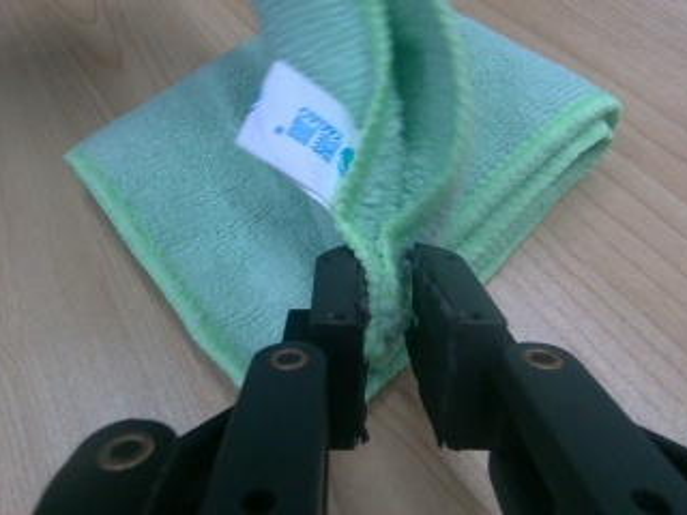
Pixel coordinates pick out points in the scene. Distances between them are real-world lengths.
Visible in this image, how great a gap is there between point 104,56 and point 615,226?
209mm

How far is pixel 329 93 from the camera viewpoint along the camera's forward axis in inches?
3.69

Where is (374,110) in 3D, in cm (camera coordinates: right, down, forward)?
(0.6, -2.8, 9.0)

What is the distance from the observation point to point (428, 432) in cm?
11.2

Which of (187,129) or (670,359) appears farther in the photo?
(187,129)

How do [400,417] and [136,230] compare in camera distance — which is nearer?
[400,417]

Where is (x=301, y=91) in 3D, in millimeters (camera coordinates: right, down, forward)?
(-9, -34, 95)

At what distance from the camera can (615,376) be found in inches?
4.37

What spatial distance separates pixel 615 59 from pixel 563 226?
0.070 meters

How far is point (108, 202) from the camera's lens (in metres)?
0.141

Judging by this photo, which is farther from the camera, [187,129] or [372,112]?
[187,129]

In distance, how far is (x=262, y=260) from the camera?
12.9 centimetres

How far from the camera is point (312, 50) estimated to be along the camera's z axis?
3.66 inches

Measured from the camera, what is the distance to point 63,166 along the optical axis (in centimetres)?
17.4

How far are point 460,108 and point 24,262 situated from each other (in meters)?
0.149

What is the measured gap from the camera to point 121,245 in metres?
0.152

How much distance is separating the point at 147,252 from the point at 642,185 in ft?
0.473
